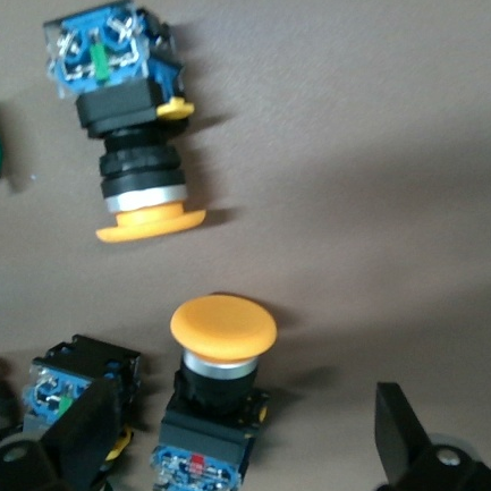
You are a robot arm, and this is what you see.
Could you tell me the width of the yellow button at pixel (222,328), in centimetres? 3.7
